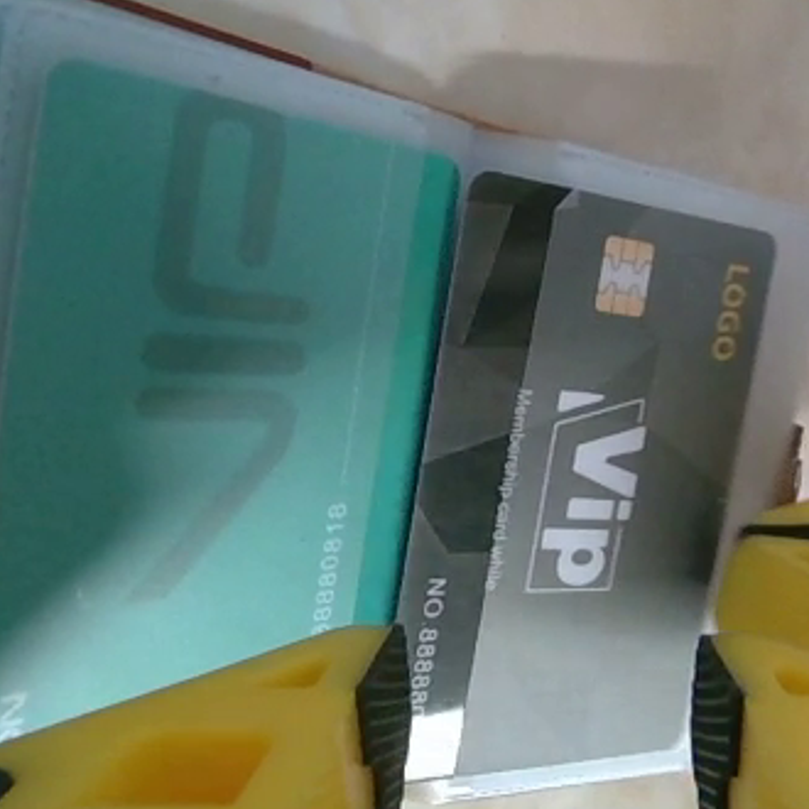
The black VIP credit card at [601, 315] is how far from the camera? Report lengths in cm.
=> 14.0cm
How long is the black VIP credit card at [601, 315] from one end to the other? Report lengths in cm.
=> 8.7cm
